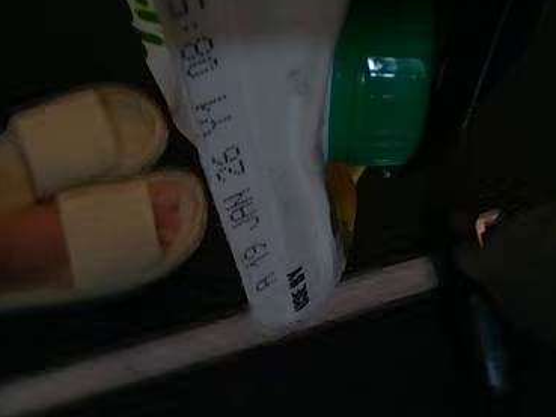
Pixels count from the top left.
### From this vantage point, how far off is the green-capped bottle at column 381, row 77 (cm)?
7.7 centimeters

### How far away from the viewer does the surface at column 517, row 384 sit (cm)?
52.8 centimeters

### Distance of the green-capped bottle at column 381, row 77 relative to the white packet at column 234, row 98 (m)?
0.019 meters

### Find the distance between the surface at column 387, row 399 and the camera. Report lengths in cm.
53.1 centimeters

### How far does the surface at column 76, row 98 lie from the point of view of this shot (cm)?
51.1 centimeters

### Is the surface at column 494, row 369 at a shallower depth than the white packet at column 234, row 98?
no

